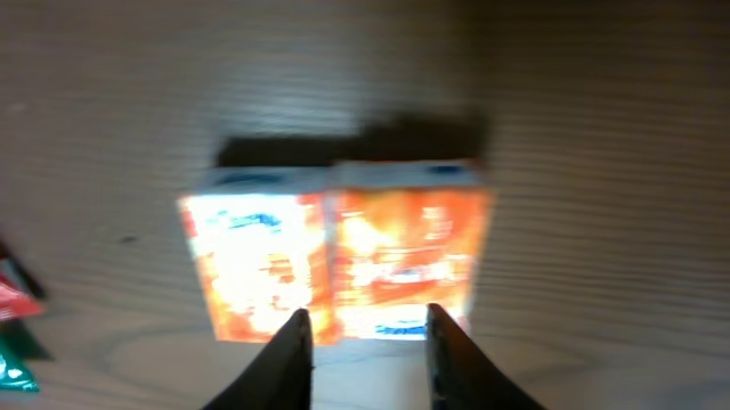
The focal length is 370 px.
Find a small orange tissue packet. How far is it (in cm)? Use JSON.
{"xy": [252, 211], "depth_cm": 12.8}
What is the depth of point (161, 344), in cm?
20.8
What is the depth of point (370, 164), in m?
0.144
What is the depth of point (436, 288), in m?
0.137
